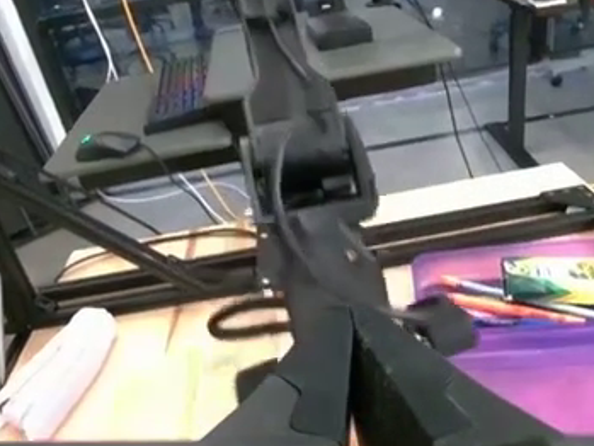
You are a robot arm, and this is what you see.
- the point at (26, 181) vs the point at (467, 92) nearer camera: the point at (26, 181)
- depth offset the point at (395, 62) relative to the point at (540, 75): -2.6m
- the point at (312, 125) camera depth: 0.4m
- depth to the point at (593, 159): 2.6m
